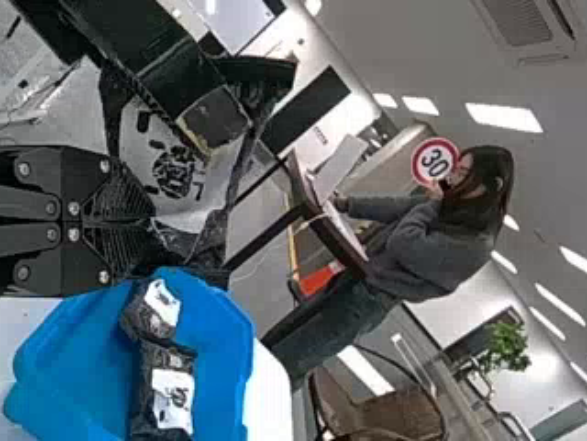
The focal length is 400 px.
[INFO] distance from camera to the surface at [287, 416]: 681 millimetres
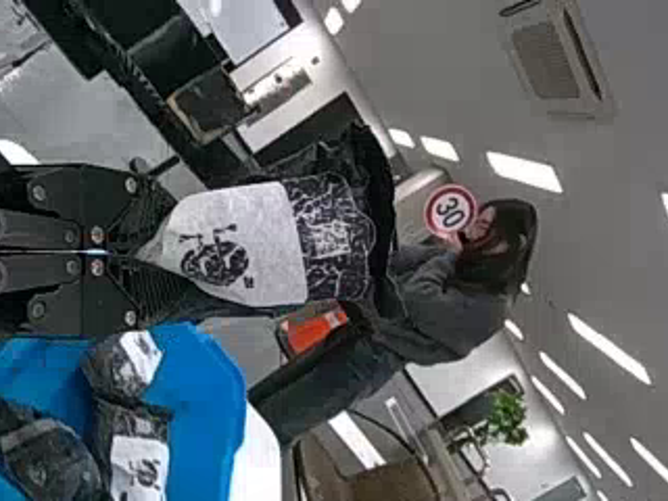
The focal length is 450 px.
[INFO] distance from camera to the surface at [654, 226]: 3051 millimetres
